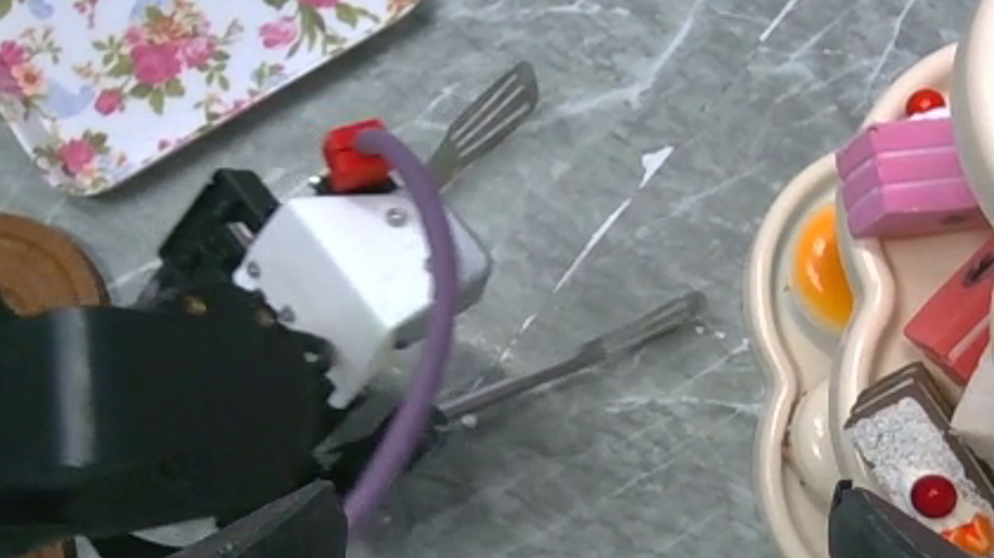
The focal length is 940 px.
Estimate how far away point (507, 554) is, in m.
0.443
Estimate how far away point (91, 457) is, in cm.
18.8
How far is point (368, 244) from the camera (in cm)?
26.9
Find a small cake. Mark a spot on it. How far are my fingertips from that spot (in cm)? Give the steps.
Where the fingertips would meet: at (585, 505), depth ≈ 14.9 cm
Small cake: at (902, 187), depth ≈ 30.7 cm
Ahead = object depth − fingertip depth = 30.7 − 14.9 = 15.8 cm
Right of the fingertips ≈ 9.9 cm
Down from the fingertips ≈ -8.5 cm
Total distance = √(ahead² + right² + down²) = √(15.8² + 9.9² + (-8.5)²) = 20.5 cm
